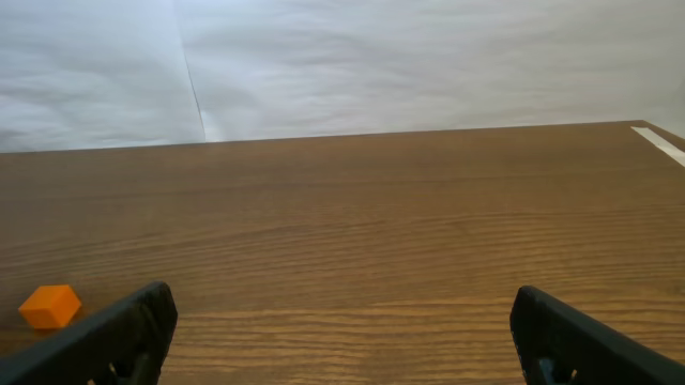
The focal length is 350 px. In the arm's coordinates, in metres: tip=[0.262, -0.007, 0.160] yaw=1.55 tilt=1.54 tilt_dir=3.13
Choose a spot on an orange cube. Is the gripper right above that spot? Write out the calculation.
Orange cube: at (49, 306)
Going straight down, the gripper lands: below the image
Error right in the image ≈ -0.261 m
Error up in the image ≈ 0.134 m
Image right, in the arm's axes = (cos(yaw), sin(yaw)) = (cos(1.55), sin(1.55)) = (0.021, 1.000)
Image up, in the arm's axes = (-sin(yaw), cos(yaw)) = (-1.000, 0.021)
Move = error right * image right + error up * image up = -0.261 * (0.021, 1.000) + 0.134 * (-1.000, 0.021) = (-0.139, -0.258) m
Target = tip + move = (0.262, -0.007) + (-0.139, -0.258) = (0.123, -0.265) m
Distance to move = sqrt((-0.139)^2 + (-0.258)^2) = 0.293 m
Lined up (within 0.02 m)? 0.293 >= 0.02, so no
